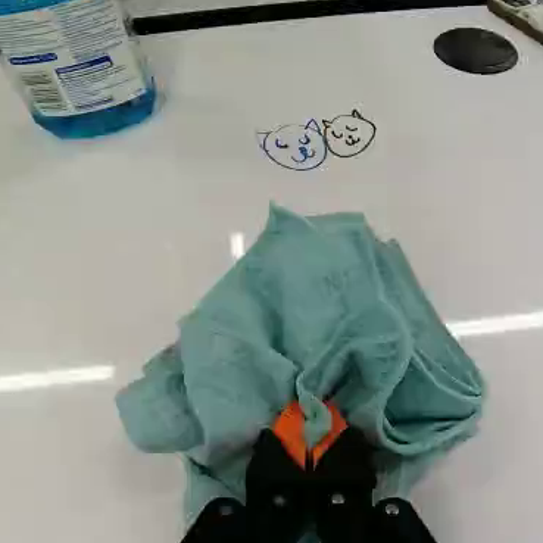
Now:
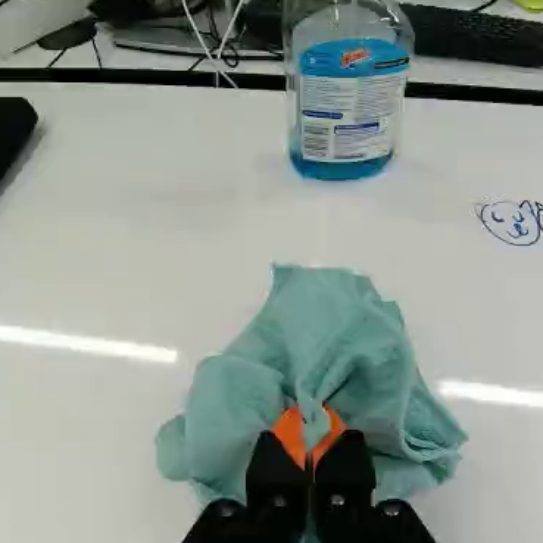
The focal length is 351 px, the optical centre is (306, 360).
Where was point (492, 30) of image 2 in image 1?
out of view
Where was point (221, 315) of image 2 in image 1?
out of view
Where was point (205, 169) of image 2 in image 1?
out of view
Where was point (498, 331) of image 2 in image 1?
hidden
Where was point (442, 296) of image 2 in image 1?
[218, 242]
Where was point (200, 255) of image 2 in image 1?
out of view
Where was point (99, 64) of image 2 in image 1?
out of view
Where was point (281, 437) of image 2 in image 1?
moved
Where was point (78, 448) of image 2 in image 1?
out of view
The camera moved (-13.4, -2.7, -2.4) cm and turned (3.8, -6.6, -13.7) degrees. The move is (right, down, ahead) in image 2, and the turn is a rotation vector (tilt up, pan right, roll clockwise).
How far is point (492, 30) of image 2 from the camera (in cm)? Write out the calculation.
In image 1: out of view, so can't triangulate
Estimated depth ≈ 46.8 cm
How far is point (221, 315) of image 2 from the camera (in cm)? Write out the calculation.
In image 1: out of view, so can't triangulate
Estimated depth ≈ 29.6 cm
